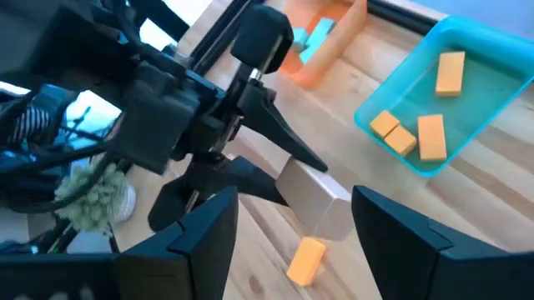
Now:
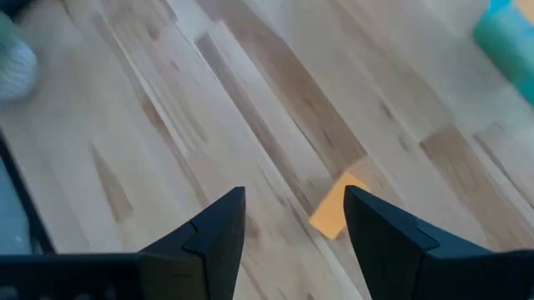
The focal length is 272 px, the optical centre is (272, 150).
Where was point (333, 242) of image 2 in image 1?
[310, 290]
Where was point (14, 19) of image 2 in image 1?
[125, 174]
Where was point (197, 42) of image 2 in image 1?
hidden
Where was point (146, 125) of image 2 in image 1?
hidden
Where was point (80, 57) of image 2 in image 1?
[157, 189]
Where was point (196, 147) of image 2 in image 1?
hidden
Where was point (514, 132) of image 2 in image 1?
[411, 192]
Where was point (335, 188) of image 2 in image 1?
[298, 249]
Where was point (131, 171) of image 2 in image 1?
hidden
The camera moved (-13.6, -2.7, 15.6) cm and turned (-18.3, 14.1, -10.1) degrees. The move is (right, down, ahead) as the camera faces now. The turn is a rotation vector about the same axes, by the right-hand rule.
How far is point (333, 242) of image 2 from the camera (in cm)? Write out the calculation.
In image 1: (310, 290)
Lens distortion: small
Without the rotation = (310, 290) rotated by (18.3, -14.1, 10.1) degrees = (227, 192)
Parallax in x = 227 - 333 = -106 px
Pixels from centre = 227 - 272 = -45 px
Depth = (focal length * move right - pixels from centre * move ahead) / parallax = (272 * (-13.6) - (-45) * 15.6) / (-106) = (-3699.2 - (-702)) / (-106) = -2997.2 / (-106) = 28.3 cm
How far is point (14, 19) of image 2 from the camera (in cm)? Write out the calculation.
In image 1: (125, 174)
Lens distortion: small
Without the rotation = (125, 174) rotated by (18.3, -14.1, 10.1) degrees = (19, 42)
Parallax in y = 42 - 19 = 23 px
Pixels from centre = 42 - 150 = -108 px
Depth = (focal length * move down - pixels from centre * move ahead) / parallax = (272 * (-2.7) - (-108) * 15.6) / 23 = (-734.4 - (-1684.8)) / 23 = 950.4 / 23 = 41.3 cm
